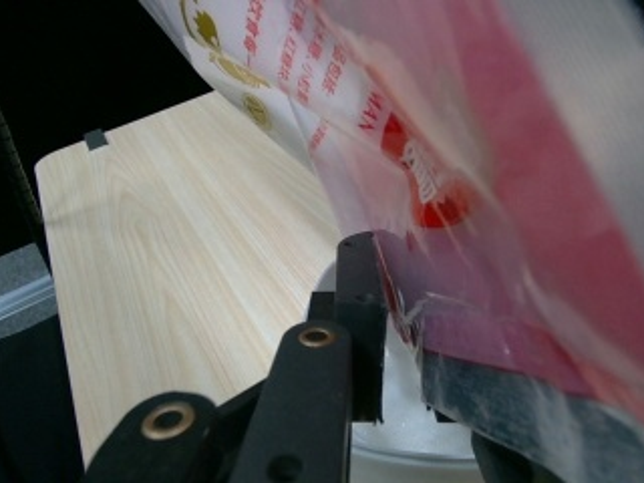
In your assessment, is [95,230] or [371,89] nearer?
[371,89]

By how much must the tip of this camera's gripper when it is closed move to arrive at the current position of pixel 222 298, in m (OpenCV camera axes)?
(-0.082, 0.031, 0.182)

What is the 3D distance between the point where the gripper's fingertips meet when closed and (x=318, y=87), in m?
0.051

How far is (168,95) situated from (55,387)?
90.2cm

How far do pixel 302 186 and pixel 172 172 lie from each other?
140 mm

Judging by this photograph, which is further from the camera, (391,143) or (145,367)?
(145,367)

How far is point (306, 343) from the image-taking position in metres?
0.074

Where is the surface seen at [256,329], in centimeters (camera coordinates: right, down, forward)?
(-3.9, 5.3, 26.9)

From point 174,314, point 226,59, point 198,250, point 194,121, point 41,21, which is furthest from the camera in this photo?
point 41,21

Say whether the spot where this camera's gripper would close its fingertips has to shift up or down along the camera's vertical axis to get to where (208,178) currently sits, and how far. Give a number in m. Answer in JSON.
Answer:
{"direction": "up", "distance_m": 0.064}

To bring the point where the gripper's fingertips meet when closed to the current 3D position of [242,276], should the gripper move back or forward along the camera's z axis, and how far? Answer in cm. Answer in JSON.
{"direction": "forward", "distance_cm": 19.3}

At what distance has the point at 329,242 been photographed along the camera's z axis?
1.028 feet

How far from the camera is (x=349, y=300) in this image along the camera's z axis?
84mm

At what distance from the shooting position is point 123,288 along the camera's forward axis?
31.8cm

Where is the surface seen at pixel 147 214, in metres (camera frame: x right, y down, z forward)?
(-0.147, -0.023, 0.382)

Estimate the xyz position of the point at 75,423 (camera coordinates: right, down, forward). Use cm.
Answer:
(-17.9, 13.3, 33.1)

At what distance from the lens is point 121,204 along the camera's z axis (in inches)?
15.77

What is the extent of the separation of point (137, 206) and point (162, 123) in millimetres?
158

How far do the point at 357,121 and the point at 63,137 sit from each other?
112.7 centimetres

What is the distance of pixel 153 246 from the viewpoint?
348mm

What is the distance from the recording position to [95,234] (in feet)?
1.230

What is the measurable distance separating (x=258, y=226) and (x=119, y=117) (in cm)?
89.5

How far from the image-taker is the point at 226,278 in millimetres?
306

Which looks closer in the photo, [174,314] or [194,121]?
[174,314]

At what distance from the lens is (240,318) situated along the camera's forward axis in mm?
277

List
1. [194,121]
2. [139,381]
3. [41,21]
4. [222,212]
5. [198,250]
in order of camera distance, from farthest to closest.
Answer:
[41,21] → [194,121] → [222,212] → [198,250] → [139,381]

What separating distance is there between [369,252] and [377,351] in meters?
0.031
